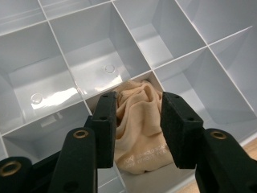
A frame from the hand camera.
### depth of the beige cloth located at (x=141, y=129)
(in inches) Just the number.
5.9

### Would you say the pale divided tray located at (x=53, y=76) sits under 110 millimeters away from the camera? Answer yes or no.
no

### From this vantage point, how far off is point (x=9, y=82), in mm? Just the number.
175

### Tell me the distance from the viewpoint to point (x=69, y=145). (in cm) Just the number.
6.2

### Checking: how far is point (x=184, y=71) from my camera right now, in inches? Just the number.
8.2

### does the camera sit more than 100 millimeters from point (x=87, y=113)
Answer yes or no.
yes

